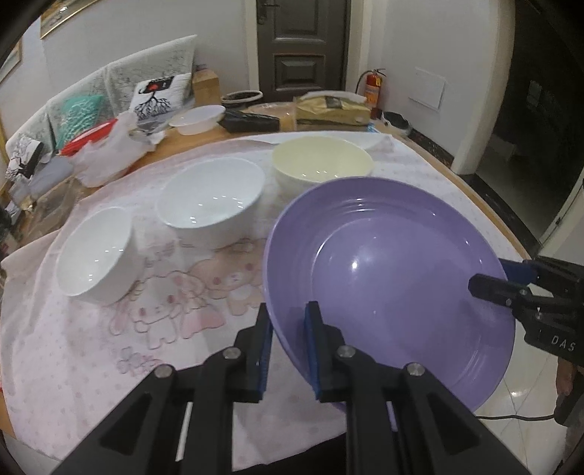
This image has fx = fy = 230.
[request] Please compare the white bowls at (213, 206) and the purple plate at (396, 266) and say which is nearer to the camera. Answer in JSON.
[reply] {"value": "purple plate"}
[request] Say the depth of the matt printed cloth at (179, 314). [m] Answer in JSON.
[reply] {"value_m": 0.19}
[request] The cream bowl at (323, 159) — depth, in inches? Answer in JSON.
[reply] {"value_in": 12}
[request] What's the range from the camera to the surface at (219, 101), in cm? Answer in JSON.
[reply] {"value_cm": 89}
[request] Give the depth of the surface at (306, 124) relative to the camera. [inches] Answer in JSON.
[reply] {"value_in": 17}
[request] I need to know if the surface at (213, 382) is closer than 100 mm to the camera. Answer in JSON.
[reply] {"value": true}
